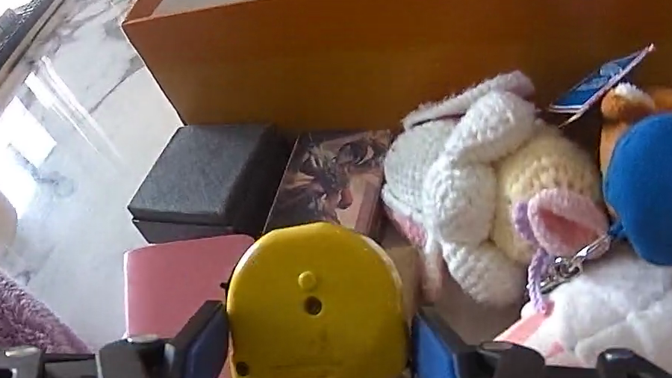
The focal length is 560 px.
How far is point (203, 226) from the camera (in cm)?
29.7
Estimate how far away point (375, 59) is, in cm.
27.1
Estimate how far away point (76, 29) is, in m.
0.610
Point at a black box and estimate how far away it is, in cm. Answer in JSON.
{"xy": [213, 181], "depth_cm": 30.7}
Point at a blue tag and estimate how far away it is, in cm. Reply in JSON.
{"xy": [586, 93], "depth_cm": 19.7}
